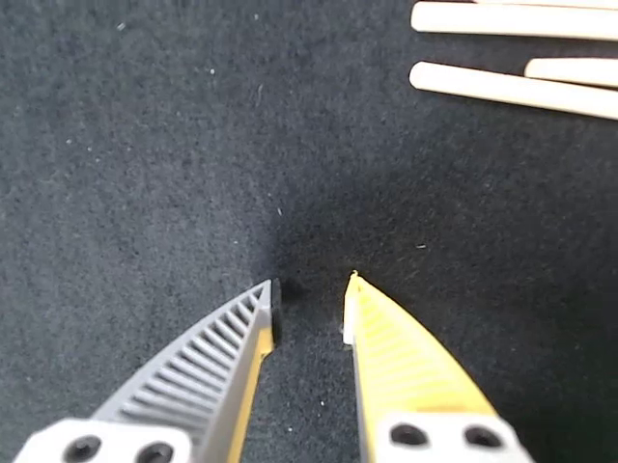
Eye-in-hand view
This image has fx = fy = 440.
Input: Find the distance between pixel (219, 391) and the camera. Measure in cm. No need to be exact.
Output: About 8 cm.
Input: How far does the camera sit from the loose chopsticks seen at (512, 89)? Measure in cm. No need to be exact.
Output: About 10 cm.
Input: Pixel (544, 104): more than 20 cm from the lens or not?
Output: No.
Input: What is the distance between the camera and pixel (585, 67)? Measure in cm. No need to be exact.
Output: About 10 cm.
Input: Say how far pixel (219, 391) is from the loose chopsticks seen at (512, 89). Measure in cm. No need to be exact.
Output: About 9 cm.
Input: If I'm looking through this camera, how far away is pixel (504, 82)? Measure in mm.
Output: About 103 mm.
